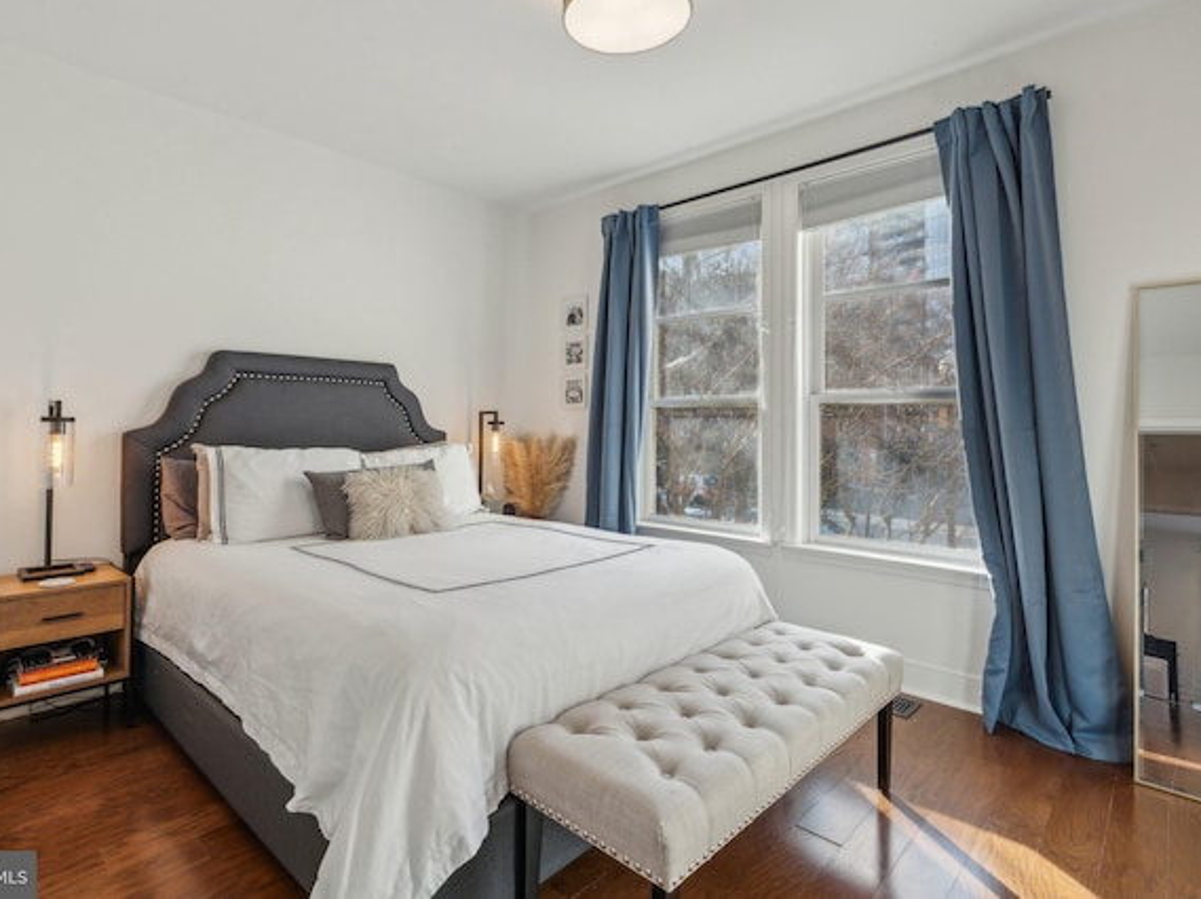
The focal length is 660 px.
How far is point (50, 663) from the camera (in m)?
2.349
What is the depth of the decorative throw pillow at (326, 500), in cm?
279.7
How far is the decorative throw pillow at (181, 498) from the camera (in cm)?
277.3
